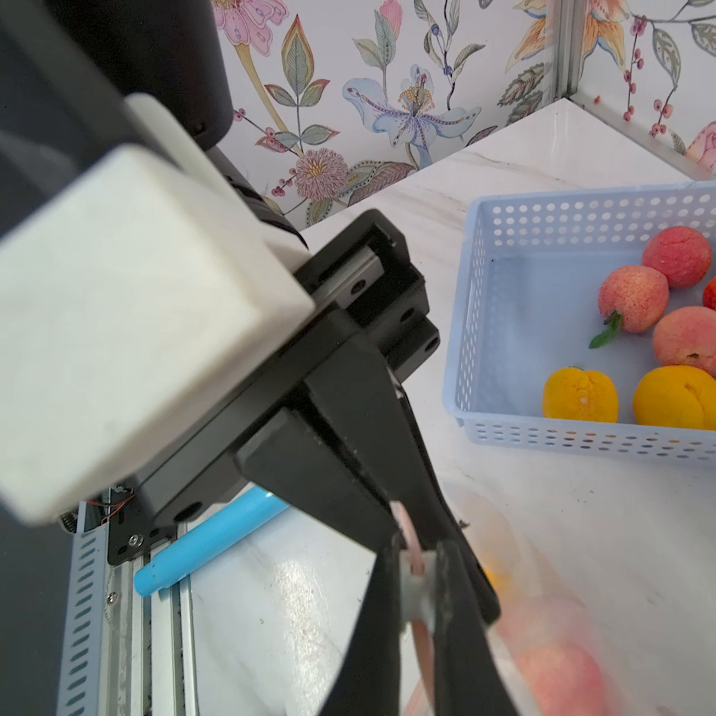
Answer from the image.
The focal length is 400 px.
1. Tell the distance of the fingers tips to the basket at [544, 244]. (in cm) Roughly is fine. Return JSON.
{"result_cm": 44}
2. Am I, at my fingertips, closer than 69 cm to the yellow fruit at [679, 398]? Return JSON.
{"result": true}
